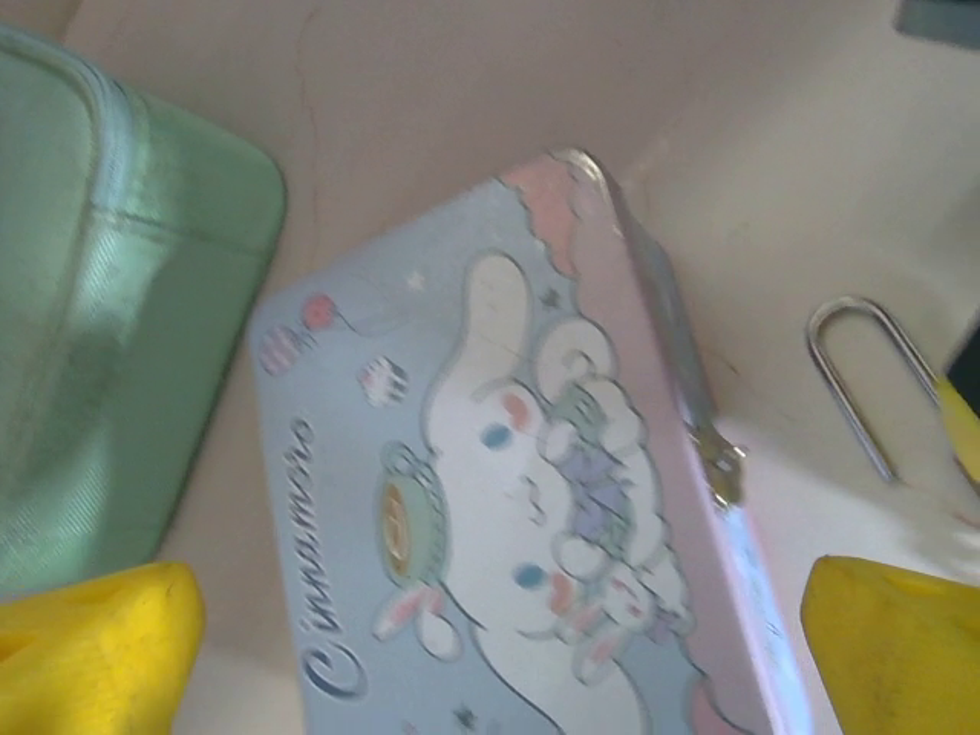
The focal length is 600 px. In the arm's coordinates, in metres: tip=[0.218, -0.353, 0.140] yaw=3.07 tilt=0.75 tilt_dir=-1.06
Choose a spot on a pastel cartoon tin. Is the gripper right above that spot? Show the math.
Pastel cartoon tin: at (506, 492)
Going straight down, the gripper lands at: (598, 548)
Offset right in the picture ≈ -0.024 m
Offset up in the picture ≈ 0.012 m
Picture right, in the arm's axes = (cos(yaw), sin(yaw)) = (cos(3.07), sin(3.07)) = (-0.997, 0.072)
Picture up, in the arm's axes = (-sin(yaw), cos(yaw)) = (-0.072, -0.997)
Move = offset right × picture right + offset up × picture up = -0.024 × (-0.997, 0.072) + 0.012 × (-0.072, -0.997) = (0.023, -0.014) m
Goal = tip + move = (0.218, -0.353) + (0.023, -0.014) = (0.241, -0.367) m
Distance to move = √(0.023² + (-0.014)²) = 0.027 m
Lined up (within 0.02 m)? 0.027 ≥ 0.02, so no
